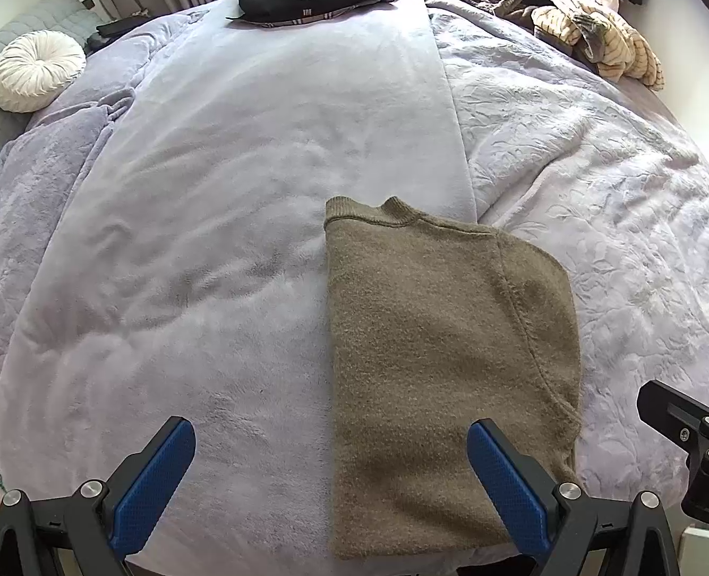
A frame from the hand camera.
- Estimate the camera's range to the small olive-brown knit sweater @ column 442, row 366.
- Approximately 22.6 centimetres.
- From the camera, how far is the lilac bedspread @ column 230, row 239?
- Approximately 31.5 centimetres.
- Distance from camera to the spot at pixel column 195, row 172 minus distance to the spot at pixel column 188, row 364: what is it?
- Approximately 9.6 centimetres.
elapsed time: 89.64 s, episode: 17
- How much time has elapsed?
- 89.64 s
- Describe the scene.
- A bed is covered with pale lilac-grey bedding, part smooth and part textured, with a folded brown knit garment lying on it. A round pleated cream cushion is at the upper left, and a pile of striped and dark fabric is at the upper right. Gripper fingers with blue pads reach in from the bottom of the view.
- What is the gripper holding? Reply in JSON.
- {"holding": null}
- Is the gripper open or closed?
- Open
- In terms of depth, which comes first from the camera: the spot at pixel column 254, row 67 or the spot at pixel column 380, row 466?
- The spot at pixel column 380, row 466.
